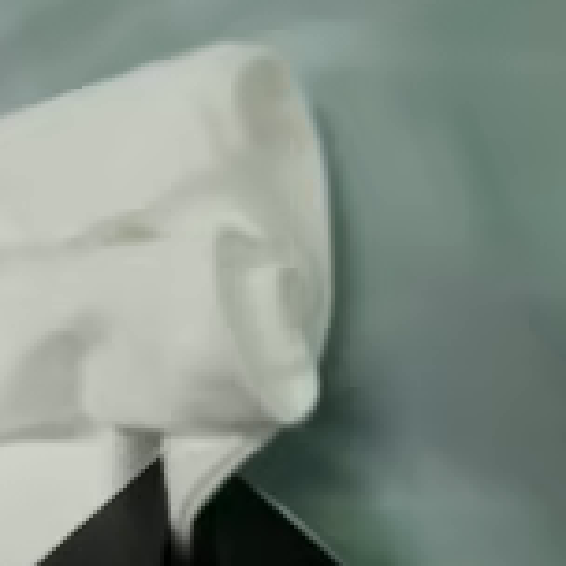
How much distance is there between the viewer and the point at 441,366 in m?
0.15

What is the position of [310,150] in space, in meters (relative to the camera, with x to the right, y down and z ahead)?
(0.005, -0.022, 0.148)

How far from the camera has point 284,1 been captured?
139mm

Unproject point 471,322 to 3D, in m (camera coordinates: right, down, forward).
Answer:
(0.030, 0.006, 0.143)

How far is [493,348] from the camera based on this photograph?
0.14 m

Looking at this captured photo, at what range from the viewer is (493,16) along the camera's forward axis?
12.4 centimetres

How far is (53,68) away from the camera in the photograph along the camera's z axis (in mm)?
171

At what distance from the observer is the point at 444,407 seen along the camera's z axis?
0.497 feet

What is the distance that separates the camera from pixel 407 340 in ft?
0.49

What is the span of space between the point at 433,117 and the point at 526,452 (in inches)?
2.25

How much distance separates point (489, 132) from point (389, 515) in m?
0.08

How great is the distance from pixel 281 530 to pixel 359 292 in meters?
0.04

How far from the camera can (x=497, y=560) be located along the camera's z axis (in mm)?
157

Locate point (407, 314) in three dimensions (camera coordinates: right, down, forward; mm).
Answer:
(21, 5, 149)

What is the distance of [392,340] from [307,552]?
0.129 feet

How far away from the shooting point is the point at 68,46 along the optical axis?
0.550 ft

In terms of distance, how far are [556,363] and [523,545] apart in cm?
3.7
